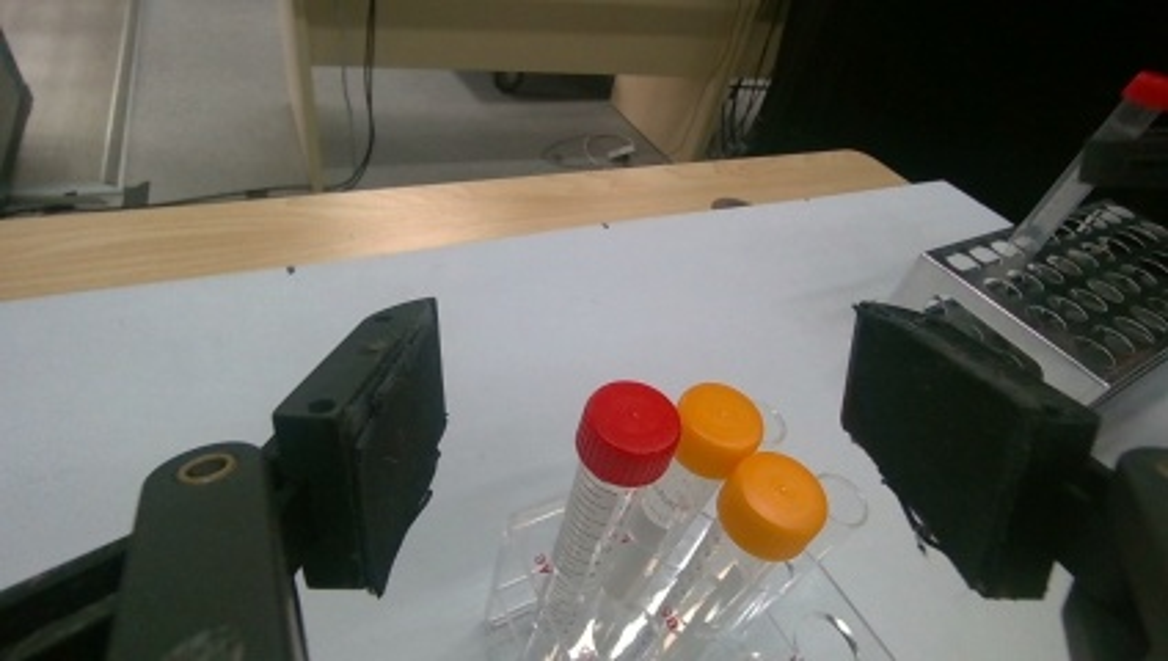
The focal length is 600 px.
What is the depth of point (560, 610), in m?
0.15
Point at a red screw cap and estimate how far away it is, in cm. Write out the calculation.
Pixel: (629, 422)
Edges: (611, 483), (644, 387)
Apparent size = sqrt((644 - 611)**2 + (483 - 387)**2) = 102 px
Real size ~ 2.1 cm
Depth = focal length * real size / apparent size = 600 * 2.1 / 102 = 12.4 cm
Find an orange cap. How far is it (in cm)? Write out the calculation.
Pixel: (772, 499)
Edges: (738, 545), (802, 470)
Apparent size = sqrt((802 - 738)**2 + (545 - 470)**2) = 99 px
Real size ~ 2.1 cm
Depth = focal length * real size / apparent size = 600 * 2.1 / 99 = 12.7 cm
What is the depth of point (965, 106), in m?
1.11
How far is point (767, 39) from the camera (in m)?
1.71
